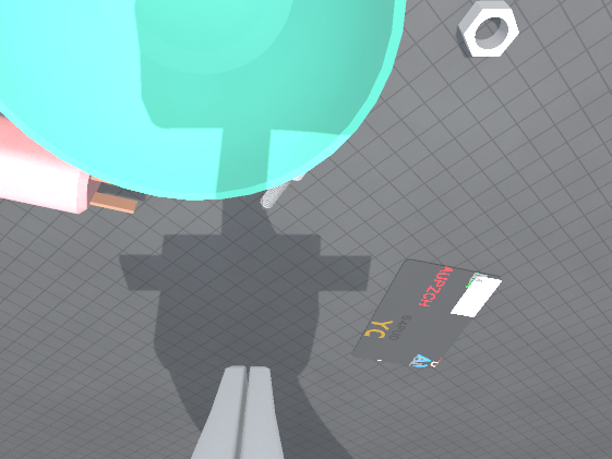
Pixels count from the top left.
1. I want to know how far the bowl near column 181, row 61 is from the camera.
181 millimeters.
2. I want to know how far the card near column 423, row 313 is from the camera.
282 millimeters.
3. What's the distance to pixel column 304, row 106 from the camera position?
173 millimeters.
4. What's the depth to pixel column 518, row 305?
280 millimeters.
